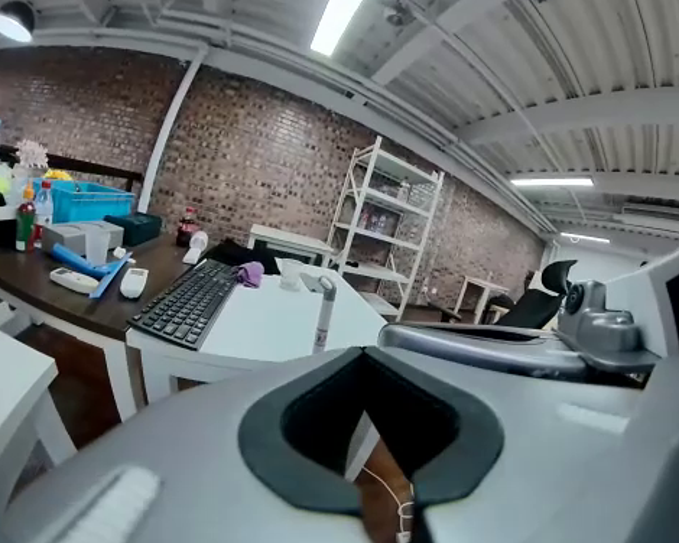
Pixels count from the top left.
farther from viewpoint the shiny silver bar at pixel <325, 315> vs the point at <318, 150> = The point at <318, 150>
the shiny silver bar at pixel <325, 315>–the point at <504, 132> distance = 3.02m
larger camera distance the point at <464, 253> or the point at <337, 106> = The point at <464, 253>
depth reading for the point at <434, 351> = 0.09m
the point at <504, 132> distance to camera = 1.85m
the point at <240, 340> depth (from camera) = 0.39m
